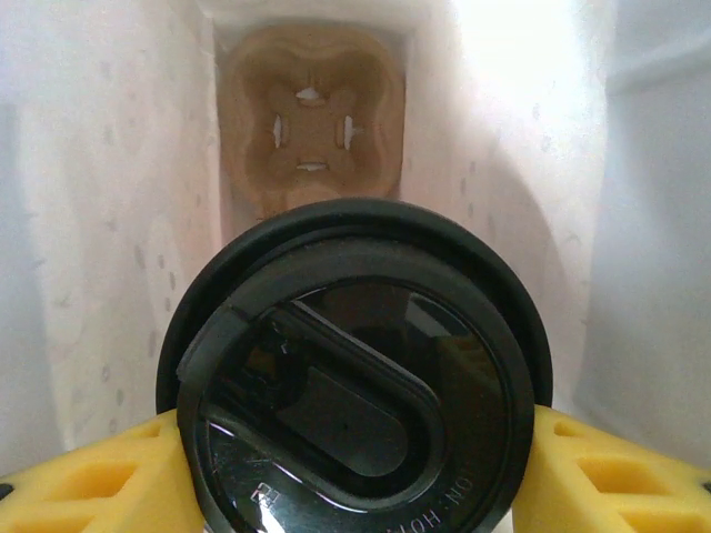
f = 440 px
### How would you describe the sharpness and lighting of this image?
The image is somewhat soft and grainy, with a bright, washed-out area toward the upper right.

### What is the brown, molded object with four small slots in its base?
It appears to be a molded pulp cup carrier.

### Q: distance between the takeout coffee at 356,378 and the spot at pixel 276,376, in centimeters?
1.6

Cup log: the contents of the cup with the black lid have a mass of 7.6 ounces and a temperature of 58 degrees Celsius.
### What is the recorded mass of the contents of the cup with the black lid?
7.6 ounces

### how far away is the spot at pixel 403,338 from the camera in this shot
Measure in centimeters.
8.6

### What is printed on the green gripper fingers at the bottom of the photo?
The gripper fingers are yellow rather than green, and no printing is visible on them.

